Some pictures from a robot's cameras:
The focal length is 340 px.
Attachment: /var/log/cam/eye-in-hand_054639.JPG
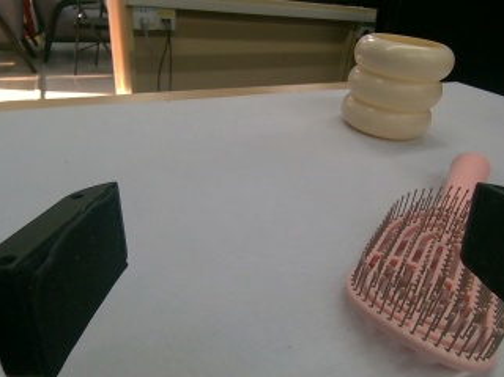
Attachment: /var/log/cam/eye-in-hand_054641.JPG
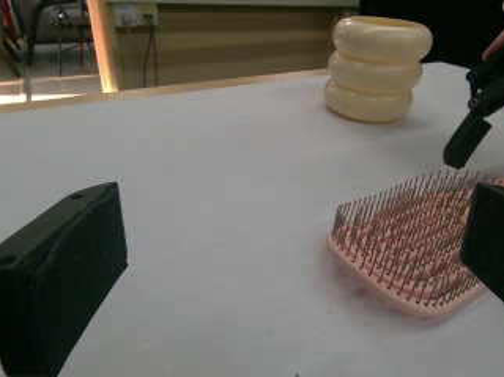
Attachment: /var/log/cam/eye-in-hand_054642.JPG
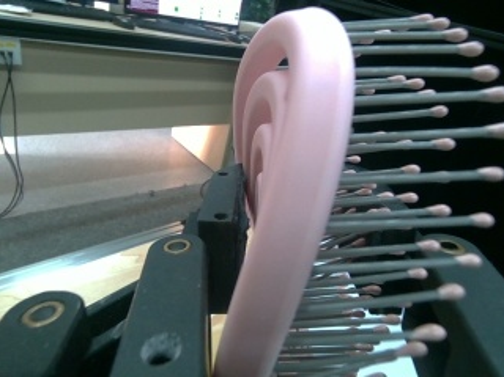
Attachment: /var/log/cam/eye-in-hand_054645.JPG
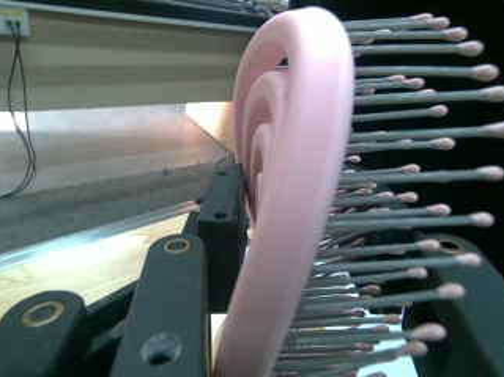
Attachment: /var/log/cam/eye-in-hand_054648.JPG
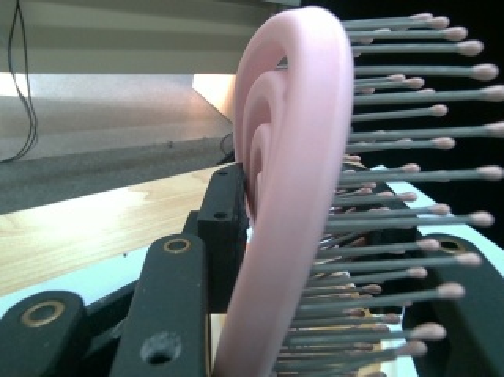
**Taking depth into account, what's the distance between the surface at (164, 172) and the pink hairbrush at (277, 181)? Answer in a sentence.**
The real-world distance between the surface at (164, 172) and the pink hairbrush at (277, 181) is approximately 1469 mm.

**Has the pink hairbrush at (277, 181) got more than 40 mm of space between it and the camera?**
Yes

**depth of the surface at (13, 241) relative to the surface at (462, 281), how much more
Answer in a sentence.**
The camera's distance to the surface at (13, 241) is greater than its distance to the surface at (462, 281) by 223 mm.

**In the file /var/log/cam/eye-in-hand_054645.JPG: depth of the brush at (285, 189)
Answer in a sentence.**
Relative to the camera, the brush at (285, 189) sits at a depth of 49 mm.

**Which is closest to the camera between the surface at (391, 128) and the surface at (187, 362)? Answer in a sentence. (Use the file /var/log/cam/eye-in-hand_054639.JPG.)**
Between the surface at (391, 128) and the surface at (187, 362), the lens is nearest to the surface at (187, 362).

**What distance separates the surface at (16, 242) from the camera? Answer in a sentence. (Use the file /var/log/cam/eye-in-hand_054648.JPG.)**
Relative to the camera, the surface at (16, 242) sits at a depth of 287 mm.

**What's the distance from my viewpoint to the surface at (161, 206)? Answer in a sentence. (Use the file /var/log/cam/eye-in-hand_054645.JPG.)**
The picture puts the surface at (161, 206) at a depth of 1464 mm.

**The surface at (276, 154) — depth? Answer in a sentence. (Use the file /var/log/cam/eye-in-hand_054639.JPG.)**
The surface at (276, 154) appears at a camera distance of 332 mm.

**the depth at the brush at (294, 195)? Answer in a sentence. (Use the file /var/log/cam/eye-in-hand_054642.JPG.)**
Measured from the camera, the brush at (294, 195) is 50 mm away.

